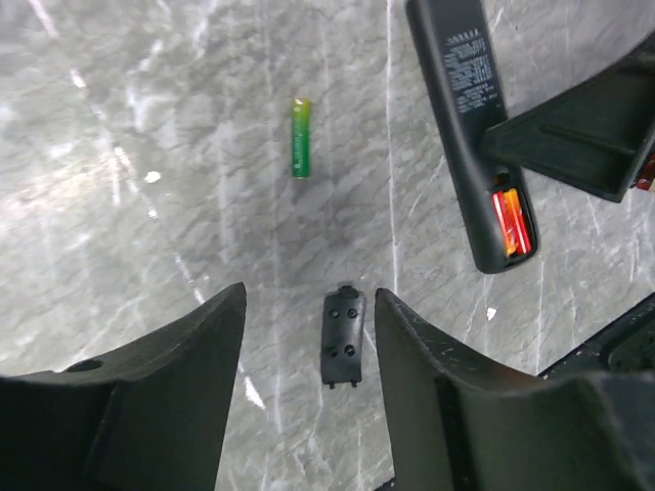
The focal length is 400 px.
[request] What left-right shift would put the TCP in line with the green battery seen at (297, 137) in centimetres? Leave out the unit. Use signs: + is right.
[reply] -1.2
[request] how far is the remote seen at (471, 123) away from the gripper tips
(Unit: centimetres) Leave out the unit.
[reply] 16.6
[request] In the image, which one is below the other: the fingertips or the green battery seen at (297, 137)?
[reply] the fingertips
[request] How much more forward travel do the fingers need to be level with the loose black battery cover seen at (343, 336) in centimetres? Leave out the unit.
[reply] 3.8
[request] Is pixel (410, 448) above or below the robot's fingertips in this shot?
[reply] below
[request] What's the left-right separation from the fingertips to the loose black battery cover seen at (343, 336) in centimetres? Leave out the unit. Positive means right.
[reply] 1.6
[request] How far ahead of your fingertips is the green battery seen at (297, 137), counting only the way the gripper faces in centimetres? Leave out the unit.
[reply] 10.9
